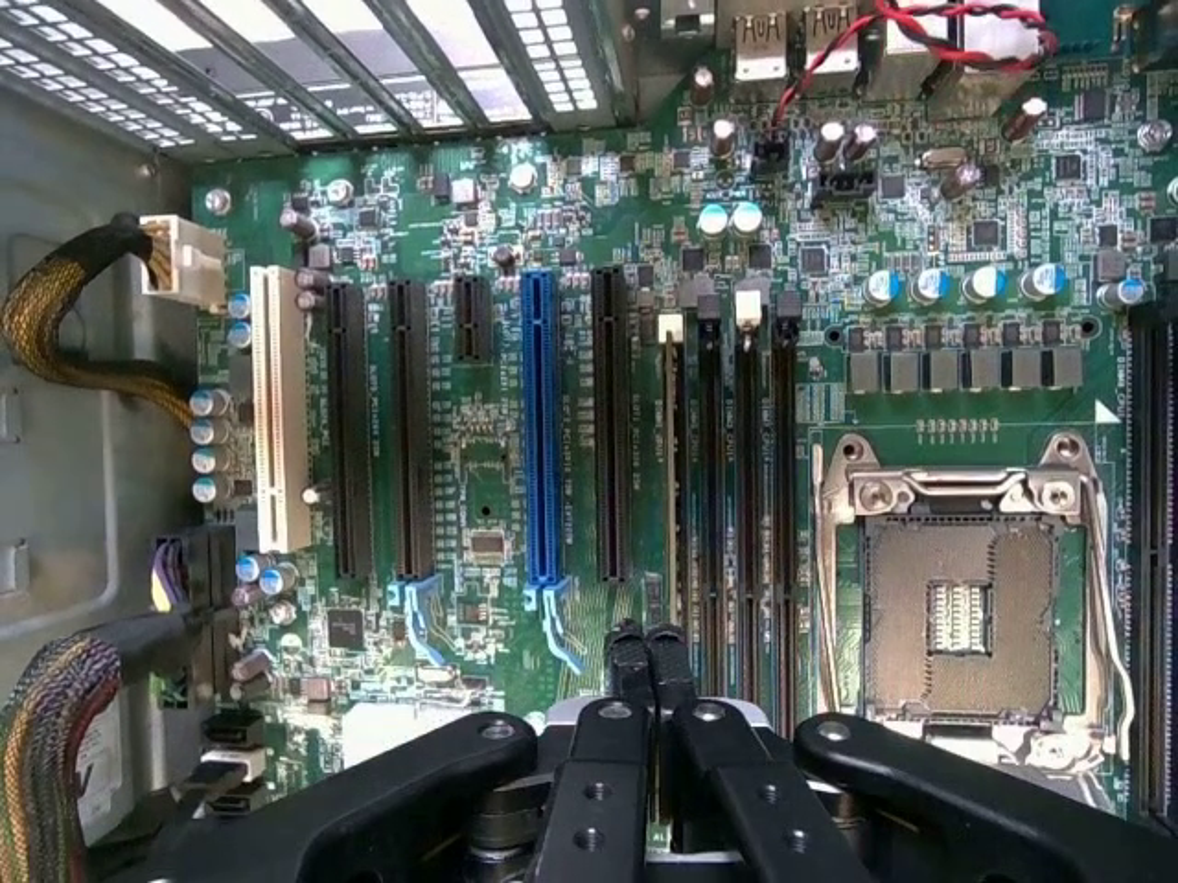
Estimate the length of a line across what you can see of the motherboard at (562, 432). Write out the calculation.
True size: about 27.1 cm
Edge pixels: (194, 431), (1131, 436)
Size in pixels = sqrt((1131 - 194)^2 + (436 - 431)^2) = 937 px
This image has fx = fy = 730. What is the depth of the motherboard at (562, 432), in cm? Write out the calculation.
Depth = focal length * true size / size in pixels = 730 * 27.1 / 937 = 21.1 cm
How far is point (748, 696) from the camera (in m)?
0.208
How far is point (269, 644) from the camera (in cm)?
23.4
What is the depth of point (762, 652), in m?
0.207
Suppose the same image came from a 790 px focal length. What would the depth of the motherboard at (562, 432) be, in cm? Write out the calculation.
Depth = focal length * true size / size in pixels = 790 * 27.1 / 937 = 22.8 cm
